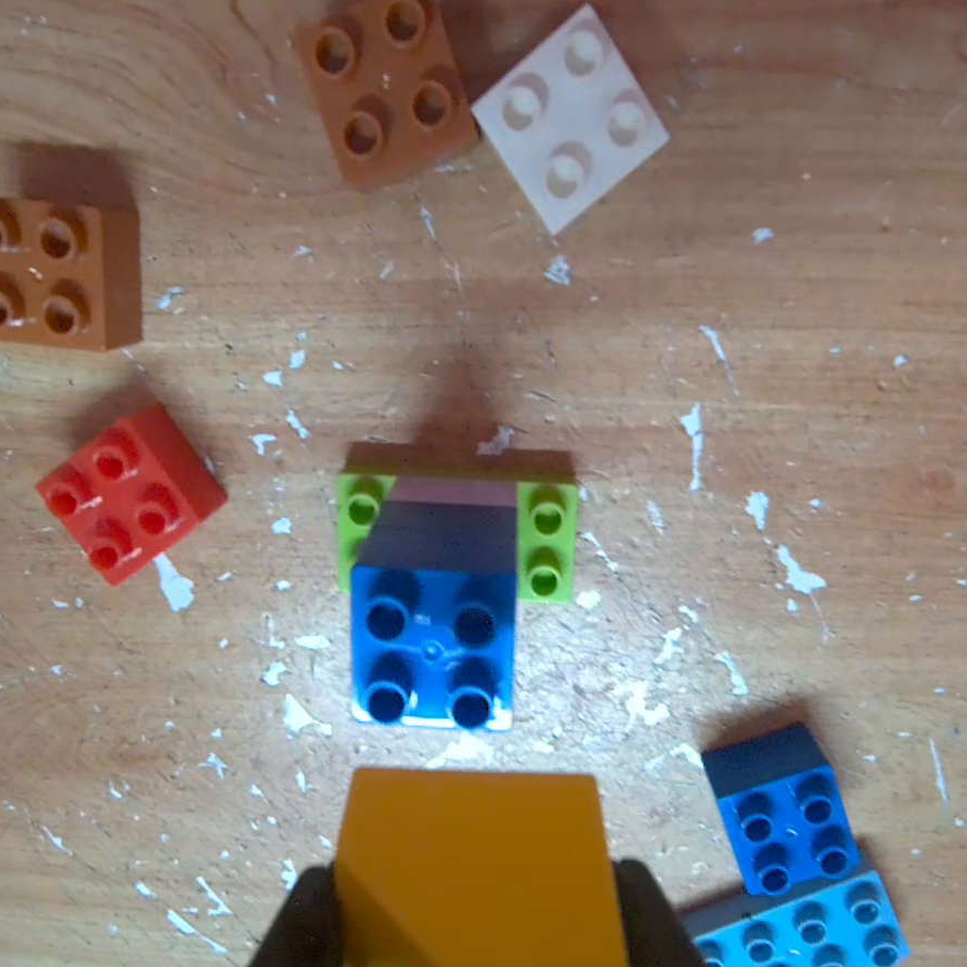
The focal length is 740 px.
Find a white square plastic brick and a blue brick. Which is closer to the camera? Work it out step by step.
White square plastic brick: pixel (573, 127), depth ≈ 16.1 cm
Blue brick: pixel (771, 776), depth ≈ 20.2 cm
Comparison: 16.1 < 20.2
Answer: white square plastic brick
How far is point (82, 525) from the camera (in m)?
0.192
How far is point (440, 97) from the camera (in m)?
0.160
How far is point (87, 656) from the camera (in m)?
0.224
